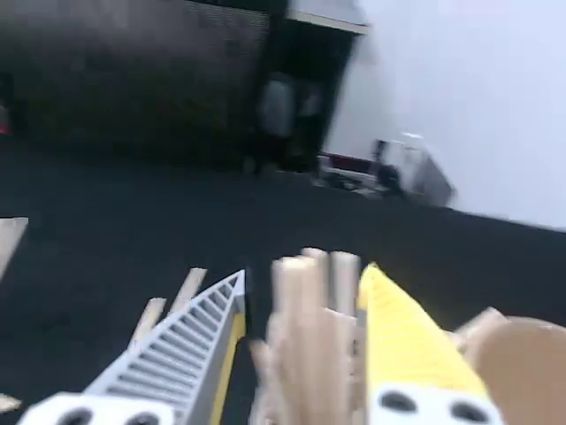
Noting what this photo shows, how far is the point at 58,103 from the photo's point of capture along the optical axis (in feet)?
1.781

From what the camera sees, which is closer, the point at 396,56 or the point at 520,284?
the point at 520,284

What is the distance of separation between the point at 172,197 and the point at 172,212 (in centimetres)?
2.7

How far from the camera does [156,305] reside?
1.153ft

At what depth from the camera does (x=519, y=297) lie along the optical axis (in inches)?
18.03

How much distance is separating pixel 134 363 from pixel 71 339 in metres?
0.272

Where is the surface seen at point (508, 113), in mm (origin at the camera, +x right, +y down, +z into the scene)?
(570, -226, 978)

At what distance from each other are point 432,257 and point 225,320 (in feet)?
1.414

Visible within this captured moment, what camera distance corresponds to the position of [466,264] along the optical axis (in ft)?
1.587

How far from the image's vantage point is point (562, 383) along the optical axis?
17.4 centimetres

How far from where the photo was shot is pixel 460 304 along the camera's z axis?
1.409 feet

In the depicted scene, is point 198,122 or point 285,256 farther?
point 198,122

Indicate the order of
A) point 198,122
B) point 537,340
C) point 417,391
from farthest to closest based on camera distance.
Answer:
point 198,122, point 537,340, point 417,391

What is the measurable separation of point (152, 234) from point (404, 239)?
0.975 feet

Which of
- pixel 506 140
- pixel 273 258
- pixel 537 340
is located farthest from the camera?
pixel 506 140

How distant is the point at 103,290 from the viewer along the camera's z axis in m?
0.353

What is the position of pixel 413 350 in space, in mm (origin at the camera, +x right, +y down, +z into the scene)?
(30, 31, 88)

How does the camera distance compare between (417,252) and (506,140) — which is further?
(506,140)

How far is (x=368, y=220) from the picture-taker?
50.8 centimetres

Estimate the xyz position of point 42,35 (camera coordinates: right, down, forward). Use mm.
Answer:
(-280, -208, 490)

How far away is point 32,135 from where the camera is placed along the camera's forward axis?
22.42 inches

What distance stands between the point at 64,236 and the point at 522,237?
0.562 metres

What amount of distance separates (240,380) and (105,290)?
0.462 ft
